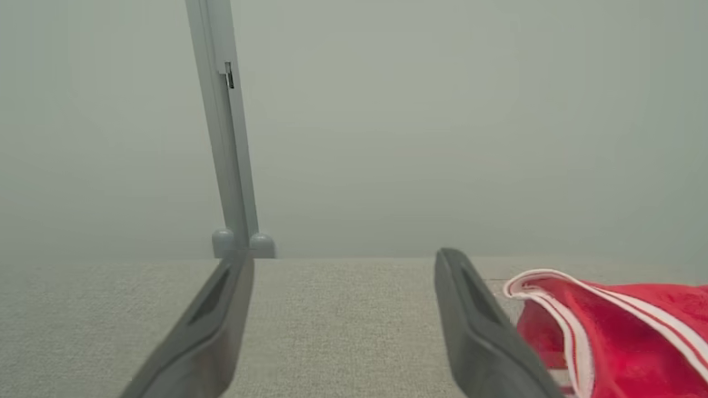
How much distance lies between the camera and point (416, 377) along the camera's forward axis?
26.4 cm

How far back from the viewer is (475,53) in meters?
0.608

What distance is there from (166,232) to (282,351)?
53.2cm

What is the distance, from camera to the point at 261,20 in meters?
0.598

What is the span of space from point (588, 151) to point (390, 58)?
31.4 centimetres

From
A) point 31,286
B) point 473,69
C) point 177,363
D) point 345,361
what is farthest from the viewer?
point 473,69

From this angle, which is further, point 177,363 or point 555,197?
point 555,197

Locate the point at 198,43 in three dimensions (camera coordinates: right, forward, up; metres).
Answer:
(-0.219, 0.623, 0.218)

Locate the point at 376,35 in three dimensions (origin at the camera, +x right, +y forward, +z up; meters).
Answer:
(0.027, 0.603, 0.216)

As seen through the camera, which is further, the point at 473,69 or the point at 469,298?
the point at 473,69

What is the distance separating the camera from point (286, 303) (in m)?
0.338

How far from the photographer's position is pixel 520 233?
0.712 m

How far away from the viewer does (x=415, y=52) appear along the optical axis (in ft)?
1.998

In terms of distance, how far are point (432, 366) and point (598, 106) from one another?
51.2cm

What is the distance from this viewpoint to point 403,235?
719 mm

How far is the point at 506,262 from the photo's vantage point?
1.353ft

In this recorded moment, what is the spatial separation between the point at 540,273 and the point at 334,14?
0.477 metres

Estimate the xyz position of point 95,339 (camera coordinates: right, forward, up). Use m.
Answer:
(-0.178, 0.293, -0.096)

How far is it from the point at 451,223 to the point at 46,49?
64.9cm

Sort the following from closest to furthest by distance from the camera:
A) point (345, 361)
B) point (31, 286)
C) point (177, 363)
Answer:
point (177, 363) → point (345, 361) → point (31, 286)

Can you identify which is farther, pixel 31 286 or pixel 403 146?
pixel 403 146

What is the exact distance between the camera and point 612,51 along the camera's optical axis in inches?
23.75

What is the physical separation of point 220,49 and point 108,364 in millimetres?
469
